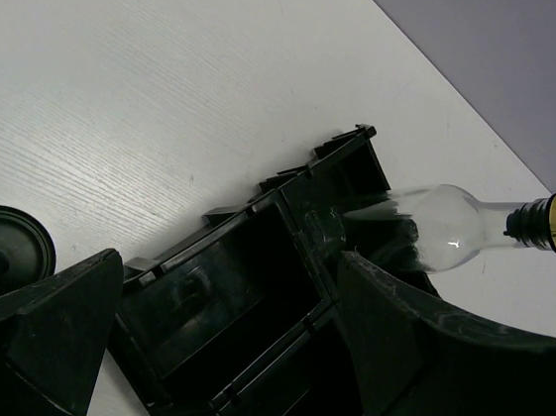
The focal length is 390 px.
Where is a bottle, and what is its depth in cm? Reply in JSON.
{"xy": [429, 229], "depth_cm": 26.1}
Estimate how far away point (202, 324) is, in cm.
37.3
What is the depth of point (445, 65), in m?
0.578
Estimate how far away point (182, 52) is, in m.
0.383
